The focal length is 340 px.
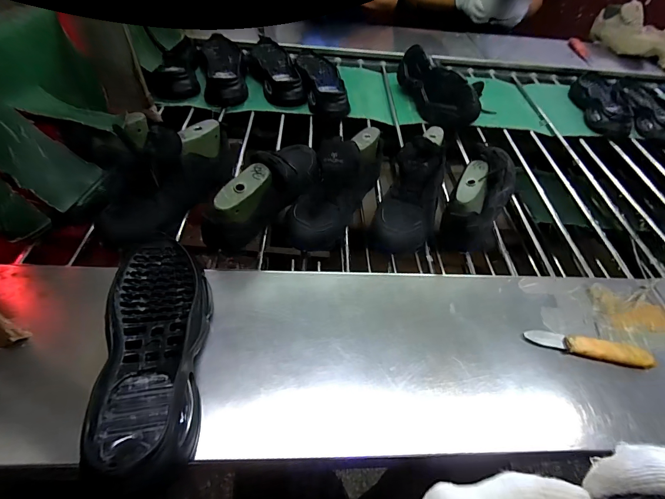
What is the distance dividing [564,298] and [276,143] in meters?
0.613

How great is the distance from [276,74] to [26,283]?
704 mm

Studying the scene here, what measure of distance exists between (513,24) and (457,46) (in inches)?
10.76

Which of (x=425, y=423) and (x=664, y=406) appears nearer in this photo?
(x=425, y=423)

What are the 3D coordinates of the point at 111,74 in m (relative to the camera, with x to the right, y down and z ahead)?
(-0.416, -0.328, 0.644)

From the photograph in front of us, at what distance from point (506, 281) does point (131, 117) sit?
65.5 cm

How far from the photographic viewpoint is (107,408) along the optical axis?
335 millimetres

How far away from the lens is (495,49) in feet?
3.832

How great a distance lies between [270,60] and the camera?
94.6 cm

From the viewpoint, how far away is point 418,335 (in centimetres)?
45.3

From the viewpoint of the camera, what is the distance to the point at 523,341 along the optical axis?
0.453 metres

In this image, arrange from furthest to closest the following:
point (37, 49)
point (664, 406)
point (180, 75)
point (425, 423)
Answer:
point (180, 75) > point (37, 49) > point (664, 406) > point (425, 423)

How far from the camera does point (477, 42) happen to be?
115.8cm

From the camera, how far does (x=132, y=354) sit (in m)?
0.375

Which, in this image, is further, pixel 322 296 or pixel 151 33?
pixel 151 33

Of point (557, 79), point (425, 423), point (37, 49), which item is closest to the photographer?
point (425, 423)

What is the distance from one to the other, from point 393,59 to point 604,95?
2.014 ft

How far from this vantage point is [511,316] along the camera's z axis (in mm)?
477

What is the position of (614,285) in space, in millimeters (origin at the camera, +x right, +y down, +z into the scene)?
(436, 55, 529)

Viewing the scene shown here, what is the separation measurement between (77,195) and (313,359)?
0.440m

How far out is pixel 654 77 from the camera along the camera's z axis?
1.126 m

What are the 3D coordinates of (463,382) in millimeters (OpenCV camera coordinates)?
(157, 160, 413)

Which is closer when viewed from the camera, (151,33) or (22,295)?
(22,295)
